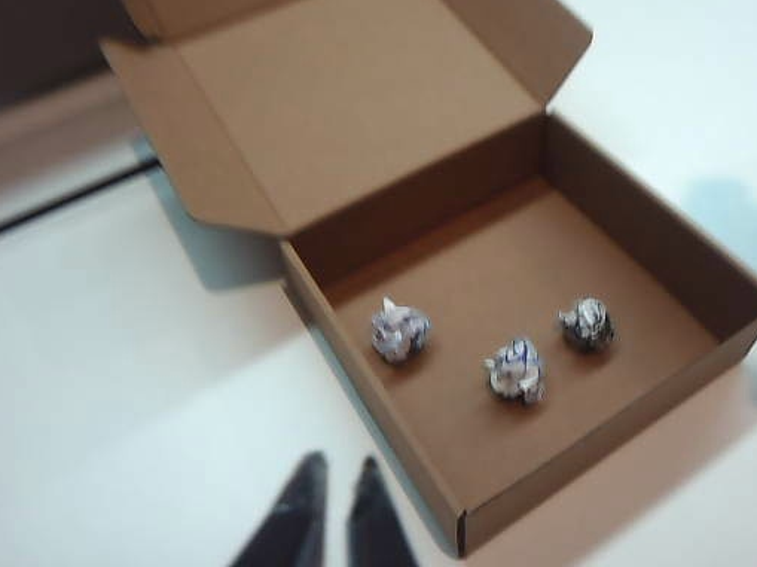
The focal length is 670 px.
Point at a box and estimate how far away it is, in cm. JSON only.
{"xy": [338, 91], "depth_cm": 45.8}
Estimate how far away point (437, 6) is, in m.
0.504
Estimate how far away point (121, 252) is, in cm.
47.2
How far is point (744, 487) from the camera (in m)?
0.353
